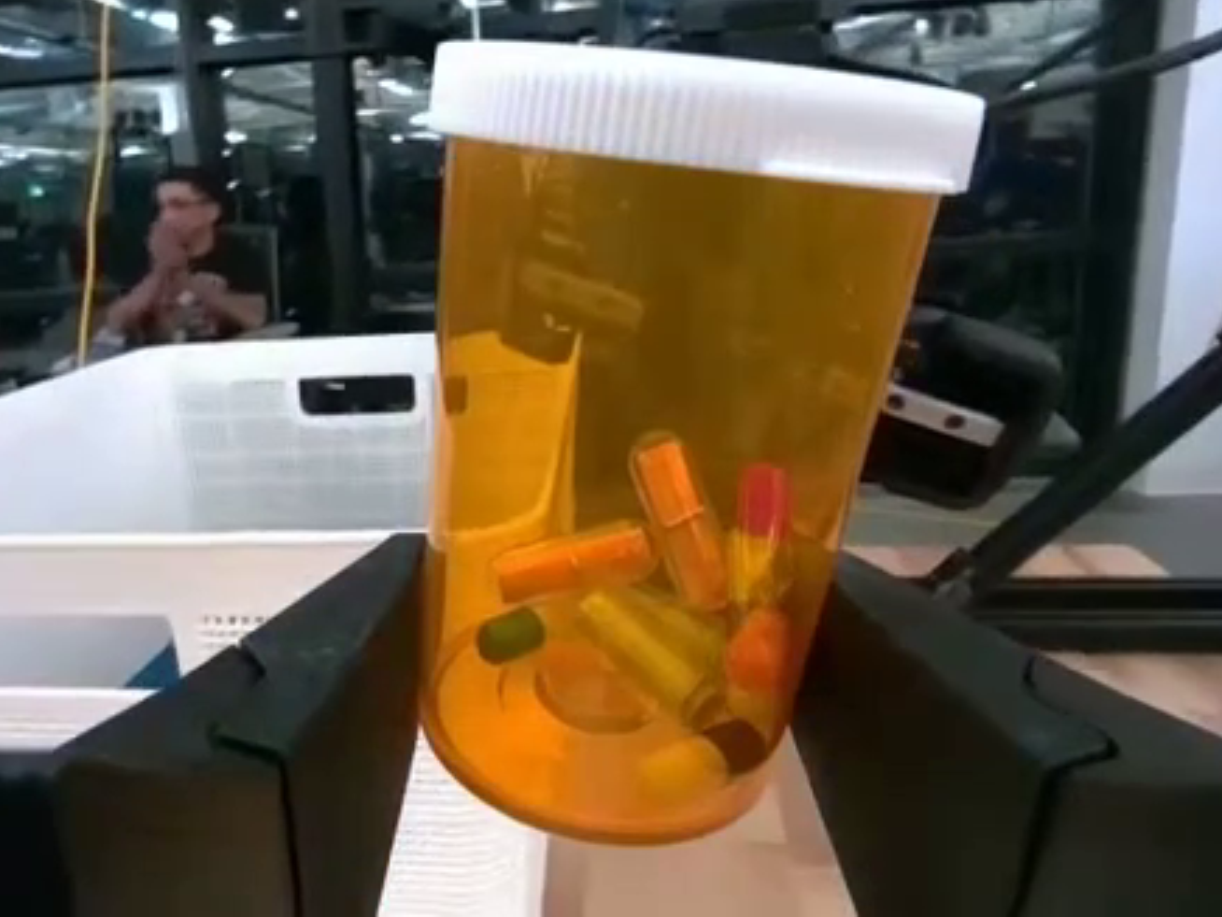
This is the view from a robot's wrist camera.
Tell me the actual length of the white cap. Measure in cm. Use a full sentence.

Physically, the white cap is about 4.2cm in length.

